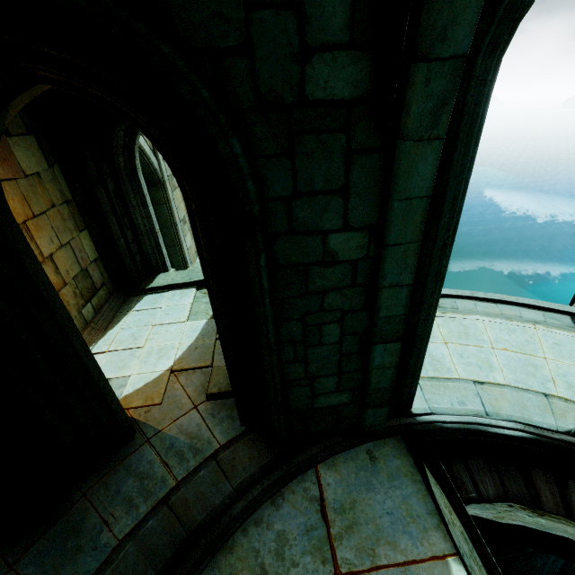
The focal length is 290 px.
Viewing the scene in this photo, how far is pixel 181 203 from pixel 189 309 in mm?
7907

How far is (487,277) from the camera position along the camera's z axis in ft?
162

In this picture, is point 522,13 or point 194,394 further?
point 194,394

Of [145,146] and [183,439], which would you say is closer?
[183,439]

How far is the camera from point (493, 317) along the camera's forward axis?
6496mm

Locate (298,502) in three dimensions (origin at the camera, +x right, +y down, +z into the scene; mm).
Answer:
(146, 2796, 3736)

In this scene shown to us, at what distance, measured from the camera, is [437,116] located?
2113 mm

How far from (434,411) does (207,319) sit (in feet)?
17.1

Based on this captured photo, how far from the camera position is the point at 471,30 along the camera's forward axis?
71.4 inches

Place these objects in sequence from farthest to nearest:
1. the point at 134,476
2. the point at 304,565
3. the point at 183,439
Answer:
the point at 183,439 → the point at 134,476 → the point at 304,565

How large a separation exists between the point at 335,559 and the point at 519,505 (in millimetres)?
2675

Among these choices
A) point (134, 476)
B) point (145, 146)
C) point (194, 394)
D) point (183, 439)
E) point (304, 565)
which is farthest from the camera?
point (145, 146)

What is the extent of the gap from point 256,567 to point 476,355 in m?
5.00

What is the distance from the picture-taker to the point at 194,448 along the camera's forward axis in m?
4.37

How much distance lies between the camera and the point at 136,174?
7879 mm

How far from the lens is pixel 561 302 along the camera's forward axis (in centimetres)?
3581

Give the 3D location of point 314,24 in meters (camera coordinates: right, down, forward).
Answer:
(0.18, -1.72, 1.88)

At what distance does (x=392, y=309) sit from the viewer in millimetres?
3111

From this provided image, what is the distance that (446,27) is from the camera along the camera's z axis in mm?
1785

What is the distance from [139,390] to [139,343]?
1422 millimetres

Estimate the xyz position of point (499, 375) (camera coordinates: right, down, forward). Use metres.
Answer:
(3.81, 1.57, 5.15)

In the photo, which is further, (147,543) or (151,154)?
(151,154)

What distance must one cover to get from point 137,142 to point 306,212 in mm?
7259
